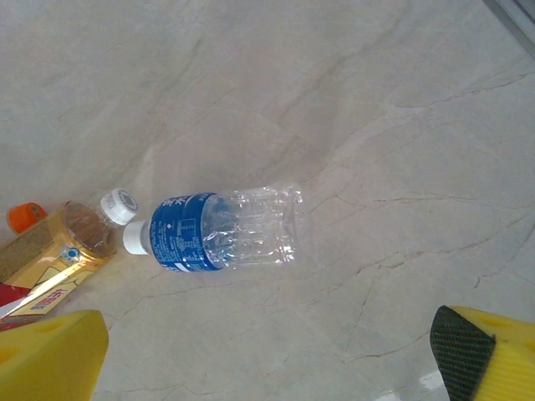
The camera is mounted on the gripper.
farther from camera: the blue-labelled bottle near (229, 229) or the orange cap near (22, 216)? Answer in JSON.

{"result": "orange cap"}

